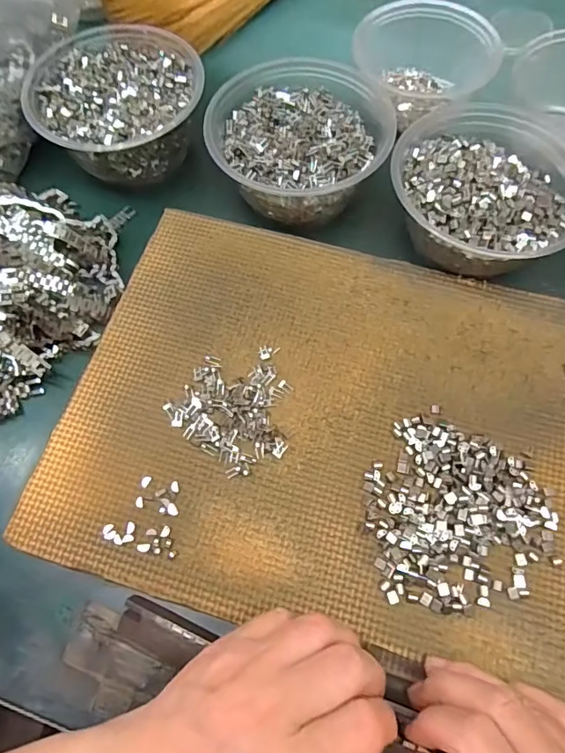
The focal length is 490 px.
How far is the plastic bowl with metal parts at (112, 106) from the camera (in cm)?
40.7
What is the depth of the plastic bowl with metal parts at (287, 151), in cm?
38.8
